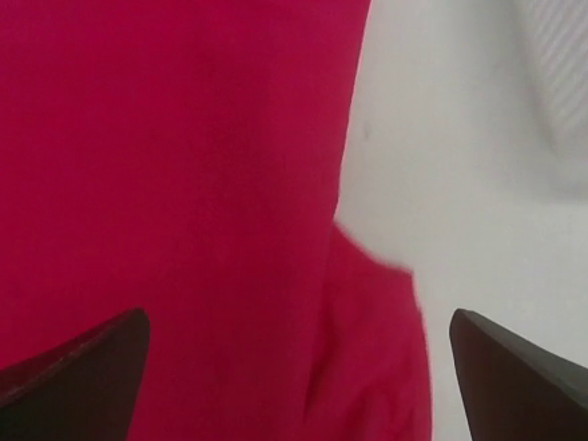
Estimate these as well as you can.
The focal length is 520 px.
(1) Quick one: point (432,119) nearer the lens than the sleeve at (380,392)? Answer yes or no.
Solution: No.
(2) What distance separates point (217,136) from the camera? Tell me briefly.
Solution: The camera is 13.5 inches from point (217,136).
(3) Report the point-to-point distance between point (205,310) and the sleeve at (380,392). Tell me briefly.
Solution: It comes to 4.6 inches.
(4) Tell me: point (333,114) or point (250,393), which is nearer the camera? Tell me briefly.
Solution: Point (250,393) is closer to the camera.
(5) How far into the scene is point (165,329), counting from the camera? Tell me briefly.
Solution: It's 12.1 inches away.
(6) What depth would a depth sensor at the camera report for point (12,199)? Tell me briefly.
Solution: The depth is 12.5 inches.
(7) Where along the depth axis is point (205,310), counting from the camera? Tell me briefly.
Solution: Depth: 12.3 inches.
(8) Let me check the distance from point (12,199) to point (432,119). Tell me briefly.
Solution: It's about 10.9 inches.
